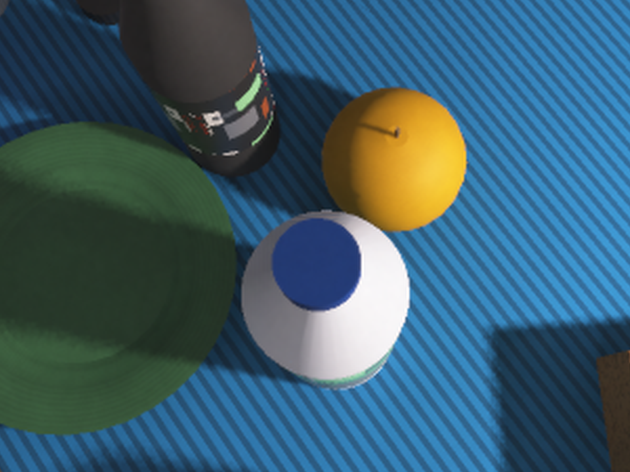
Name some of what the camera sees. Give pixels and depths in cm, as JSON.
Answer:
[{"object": "plate", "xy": [74, 277], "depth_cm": 46.3}]

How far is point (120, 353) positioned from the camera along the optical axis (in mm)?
450

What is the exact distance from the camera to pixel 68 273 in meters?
0.464

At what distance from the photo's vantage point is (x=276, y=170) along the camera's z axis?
18.74 inches

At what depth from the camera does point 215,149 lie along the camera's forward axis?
429mm

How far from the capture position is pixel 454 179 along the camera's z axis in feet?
1.339

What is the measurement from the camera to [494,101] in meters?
0.478

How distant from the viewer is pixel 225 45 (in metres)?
0.336

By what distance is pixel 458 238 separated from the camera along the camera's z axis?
0.458m
